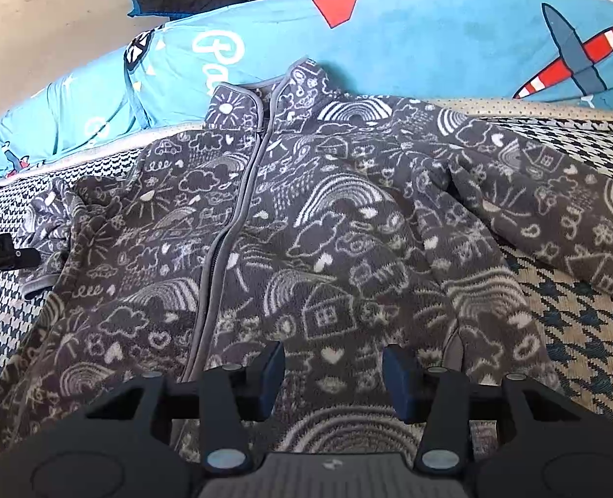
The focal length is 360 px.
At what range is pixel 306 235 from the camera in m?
0.260

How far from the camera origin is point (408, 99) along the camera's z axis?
1.210 feet

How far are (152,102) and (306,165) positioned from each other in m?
0.362

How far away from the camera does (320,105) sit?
38.0 cm

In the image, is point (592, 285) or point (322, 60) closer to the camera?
point (592, 285)

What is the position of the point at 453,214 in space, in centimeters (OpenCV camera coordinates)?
(9.4, -2.3, 22.0)

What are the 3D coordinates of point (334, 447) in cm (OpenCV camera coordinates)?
(1.1, 8.2, 13.6)

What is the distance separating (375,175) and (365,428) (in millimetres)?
204

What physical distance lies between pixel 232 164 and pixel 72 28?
157.2 cm

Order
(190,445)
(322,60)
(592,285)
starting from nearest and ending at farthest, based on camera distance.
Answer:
(190,445), (592,285), (322,60)

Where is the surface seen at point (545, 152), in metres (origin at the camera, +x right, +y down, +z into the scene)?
(0.208, -0.088, 0.263)

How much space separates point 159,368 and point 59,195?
0.292 m

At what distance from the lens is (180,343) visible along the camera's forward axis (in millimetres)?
211

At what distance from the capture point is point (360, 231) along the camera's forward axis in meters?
0.227

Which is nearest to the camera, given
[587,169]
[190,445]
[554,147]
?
[190,445]

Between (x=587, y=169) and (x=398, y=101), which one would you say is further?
(x=398, y=101)

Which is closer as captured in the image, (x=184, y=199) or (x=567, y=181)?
(x=567, y=181)

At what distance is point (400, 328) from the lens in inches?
6.66

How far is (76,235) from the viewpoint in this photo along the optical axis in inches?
12.52

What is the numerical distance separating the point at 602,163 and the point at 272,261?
12.42 inches

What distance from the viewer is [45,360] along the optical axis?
0.200 meters

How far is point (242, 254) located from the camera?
243mm

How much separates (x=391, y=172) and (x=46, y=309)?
318 mm
